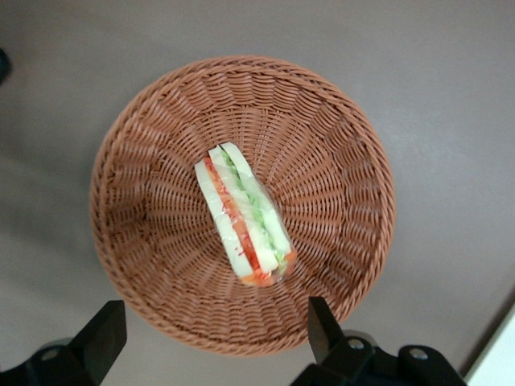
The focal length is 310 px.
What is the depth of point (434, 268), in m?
0.36
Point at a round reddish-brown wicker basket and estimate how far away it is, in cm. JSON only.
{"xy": [310, 144], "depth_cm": 33.0}
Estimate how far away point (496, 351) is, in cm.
37.5
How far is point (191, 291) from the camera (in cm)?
35.3
